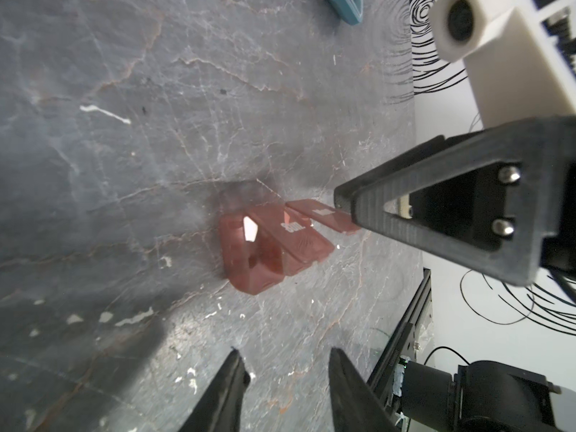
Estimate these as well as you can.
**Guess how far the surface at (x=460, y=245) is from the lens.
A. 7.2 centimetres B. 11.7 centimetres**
B

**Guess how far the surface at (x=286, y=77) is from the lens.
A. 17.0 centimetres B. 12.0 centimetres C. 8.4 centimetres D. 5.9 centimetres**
A

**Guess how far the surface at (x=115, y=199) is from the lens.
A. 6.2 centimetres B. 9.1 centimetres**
B

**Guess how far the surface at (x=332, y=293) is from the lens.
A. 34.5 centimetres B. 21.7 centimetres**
B

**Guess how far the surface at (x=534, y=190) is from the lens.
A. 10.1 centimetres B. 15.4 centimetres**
A

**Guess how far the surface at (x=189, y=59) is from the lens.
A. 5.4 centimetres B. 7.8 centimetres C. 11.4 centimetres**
C

